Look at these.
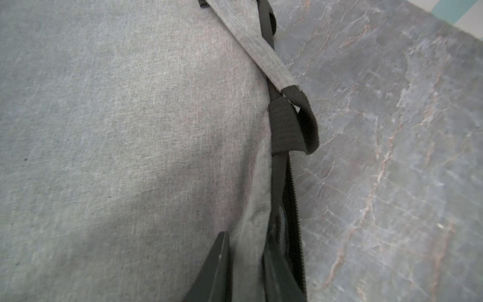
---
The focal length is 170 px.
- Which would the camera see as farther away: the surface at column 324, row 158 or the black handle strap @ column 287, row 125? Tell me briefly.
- Probably the surface at column 324, row 158.
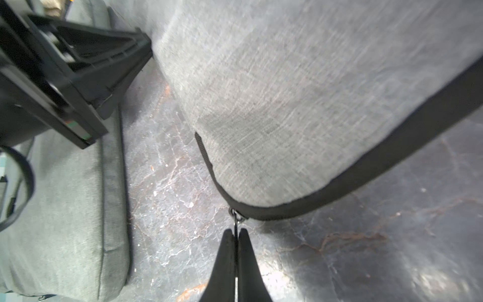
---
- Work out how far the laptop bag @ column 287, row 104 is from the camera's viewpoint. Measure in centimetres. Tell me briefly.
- Estimated at 9.1cm.
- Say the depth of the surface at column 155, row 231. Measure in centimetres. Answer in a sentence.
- The camera is 17.1cm from the surface at column 155, row 231.
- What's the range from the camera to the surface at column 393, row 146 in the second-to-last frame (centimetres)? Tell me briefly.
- 12.9cm, roughly.
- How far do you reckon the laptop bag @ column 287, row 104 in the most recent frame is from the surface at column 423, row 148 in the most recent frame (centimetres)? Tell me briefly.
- approx 6.2cm
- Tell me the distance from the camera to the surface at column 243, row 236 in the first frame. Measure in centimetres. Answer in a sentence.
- The depth is 8.3cm.
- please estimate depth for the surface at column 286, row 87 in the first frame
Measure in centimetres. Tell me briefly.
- Approximately 11.0cm.
